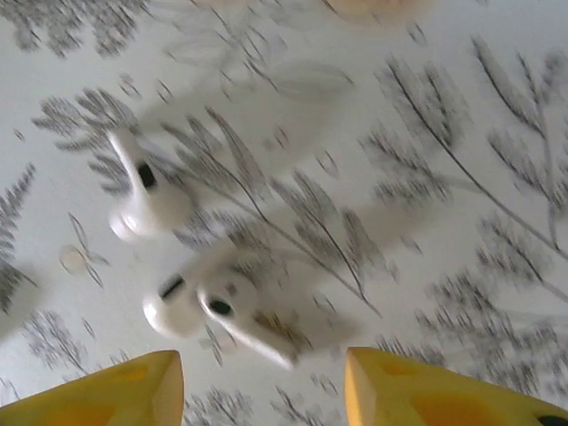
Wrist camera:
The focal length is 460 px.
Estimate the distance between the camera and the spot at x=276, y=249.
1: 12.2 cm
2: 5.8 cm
1
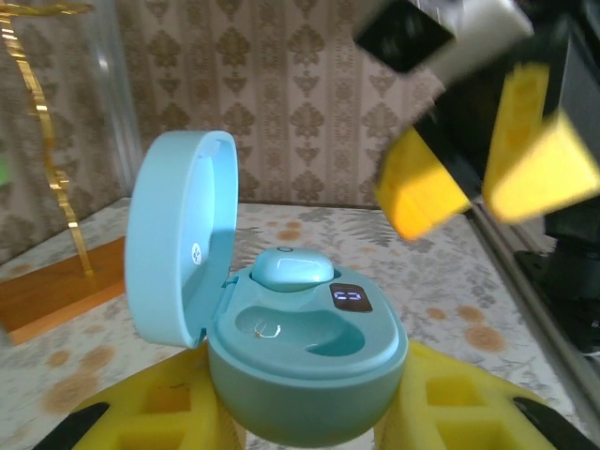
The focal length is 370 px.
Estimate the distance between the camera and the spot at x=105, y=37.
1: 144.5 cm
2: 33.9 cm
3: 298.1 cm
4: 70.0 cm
4
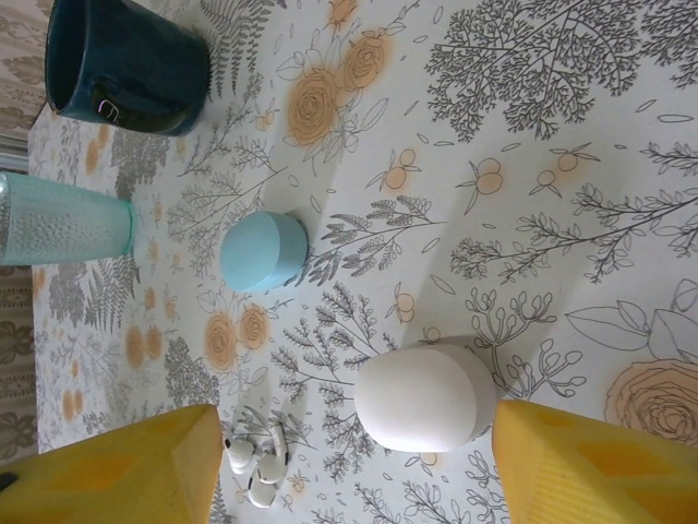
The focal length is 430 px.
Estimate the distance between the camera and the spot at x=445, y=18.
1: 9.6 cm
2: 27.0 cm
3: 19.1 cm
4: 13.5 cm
3
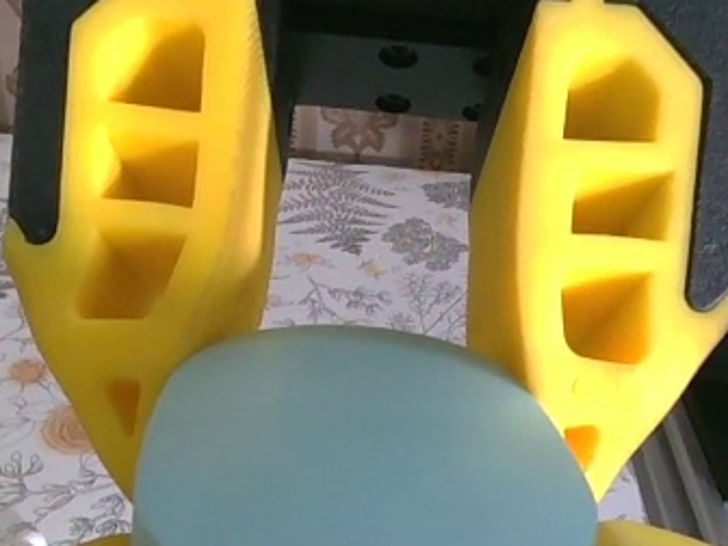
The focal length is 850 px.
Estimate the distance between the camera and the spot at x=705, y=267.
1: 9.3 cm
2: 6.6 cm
1
